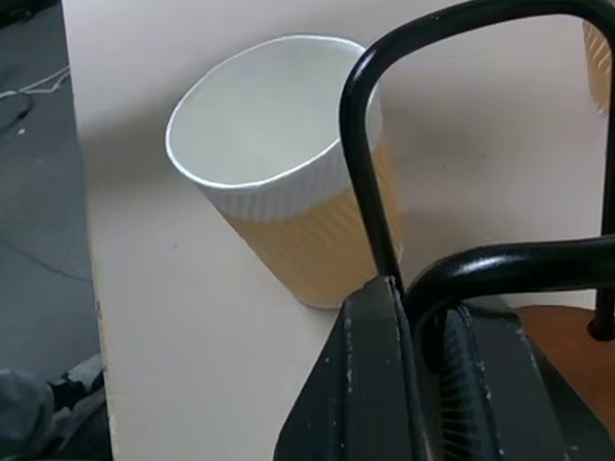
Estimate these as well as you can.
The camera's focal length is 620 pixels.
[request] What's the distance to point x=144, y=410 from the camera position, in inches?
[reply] 10.3
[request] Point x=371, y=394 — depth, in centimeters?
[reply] 6.6
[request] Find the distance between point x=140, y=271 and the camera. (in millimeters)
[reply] 311
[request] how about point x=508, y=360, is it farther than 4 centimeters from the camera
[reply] Yes.
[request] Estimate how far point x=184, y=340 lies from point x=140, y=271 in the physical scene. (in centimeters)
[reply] 5.3
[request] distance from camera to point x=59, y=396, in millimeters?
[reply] 1243
